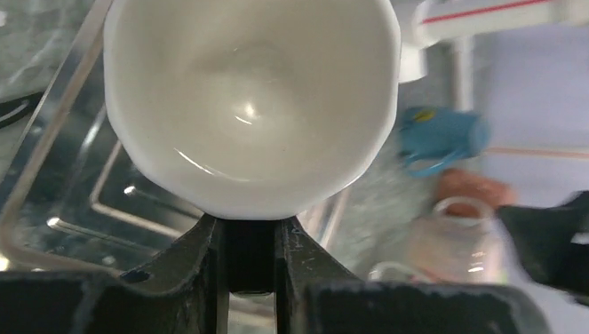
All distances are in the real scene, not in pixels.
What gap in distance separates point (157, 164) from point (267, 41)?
0.047 m

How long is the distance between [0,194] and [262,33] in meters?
0.255

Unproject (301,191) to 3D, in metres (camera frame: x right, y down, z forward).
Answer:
(0.002, 0.007, 0.108)

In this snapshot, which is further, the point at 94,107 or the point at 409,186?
the point at 409,186

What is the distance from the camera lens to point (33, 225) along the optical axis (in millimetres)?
277

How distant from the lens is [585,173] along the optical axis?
70.3 centimetres

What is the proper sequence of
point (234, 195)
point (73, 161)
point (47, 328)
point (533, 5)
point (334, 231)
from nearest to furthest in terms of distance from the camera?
point (47, 328) → point (234, 195) → point (533, 5) → point (73, 161) → point (334, 231)

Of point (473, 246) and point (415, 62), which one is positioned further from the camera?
point (473, 246)

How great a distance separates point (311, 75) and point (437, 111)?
0.493m

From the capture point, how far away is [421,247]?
23.69 inches

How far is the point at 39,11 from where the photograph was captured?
10.46 inches

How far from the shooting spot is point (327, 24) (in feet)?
0.339

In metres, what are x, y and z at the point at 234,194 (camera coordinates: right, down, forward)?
(-0.017, 0.008, 0.108)

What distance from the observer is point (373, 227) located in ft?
1.850

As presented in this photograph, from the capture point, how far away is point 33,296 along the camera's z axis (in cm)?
3.2

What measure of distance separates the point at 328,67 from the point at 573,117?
2.555 ft

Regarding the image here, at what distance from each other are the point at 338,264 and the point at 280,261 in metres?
0.013

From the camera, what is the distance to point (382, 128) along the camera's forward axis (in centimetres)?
10.5

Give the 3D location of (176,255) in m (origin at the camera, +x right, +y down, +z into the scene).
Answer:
(-0.027, 0.020, 0.088)

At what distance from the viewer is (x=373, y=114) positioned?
0.105 metres

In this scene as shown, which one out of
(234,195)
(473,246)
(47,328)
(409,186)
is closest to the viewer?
(47,328)

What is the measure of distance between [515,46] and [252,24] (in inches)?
32.64

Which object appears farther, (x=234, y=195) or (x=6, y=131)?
(x=6, y=131)
